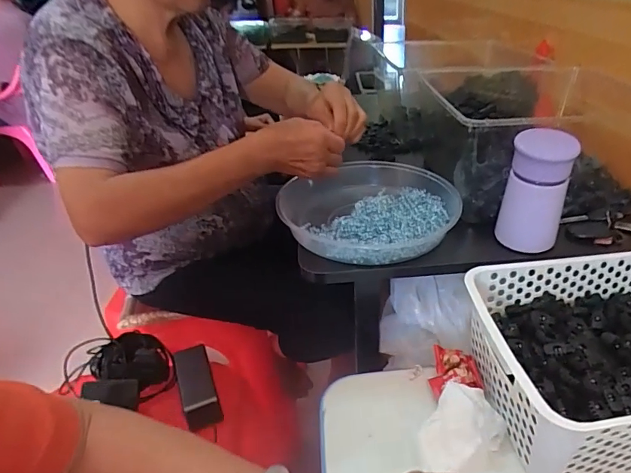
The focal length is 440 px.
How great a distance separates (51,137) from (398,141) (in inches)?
22.09

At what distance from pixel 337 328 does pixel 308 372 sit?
0.423m

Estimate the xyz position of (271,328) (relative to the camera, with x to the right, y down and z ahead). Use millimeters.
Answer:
(-79, 178, 857)

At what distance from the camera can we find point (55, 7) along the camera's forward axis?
736 millimetres

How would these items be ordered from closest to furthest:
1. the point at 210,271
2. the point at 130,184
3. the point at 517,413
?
the point at 517,413
the point at 130,184
the point at 210,271

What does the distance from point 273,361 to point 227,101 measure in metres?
0.569

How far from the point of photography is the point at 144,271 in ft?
2.726

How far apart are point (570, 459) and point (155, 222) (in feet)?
1.687

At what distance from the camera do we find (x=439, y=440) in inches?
15.92

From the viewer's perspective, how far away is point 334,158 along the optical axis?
61.4cm

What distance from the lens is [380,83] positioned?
198.9 cm

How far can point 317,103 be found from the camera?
0.686 meters

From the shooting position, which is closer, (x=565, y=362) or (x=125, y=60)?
(x=565, y=362)

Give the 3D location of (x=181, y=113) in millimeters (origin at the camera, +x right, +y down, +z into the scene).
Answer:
(-221, -208, 801)

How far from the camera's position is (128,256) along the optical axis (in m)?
0.848

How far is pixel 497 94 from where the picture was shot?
87.7 centimetres

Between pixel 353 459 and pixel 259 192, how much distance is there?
635mm

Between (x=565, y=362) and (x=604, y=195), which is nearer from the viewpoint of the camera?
(x=565, y=362)

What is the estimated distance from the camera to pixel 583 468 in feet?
1.126

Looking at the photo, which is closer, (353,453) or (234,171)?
(353,453)

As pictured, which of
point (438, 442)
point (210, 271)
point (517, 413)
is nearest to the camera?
point (517, 413)

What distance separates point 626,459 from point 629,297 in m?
0.222

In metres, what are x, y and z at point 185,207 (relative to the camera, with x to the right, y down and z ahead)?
(-0.159, -0.034, 0.584)
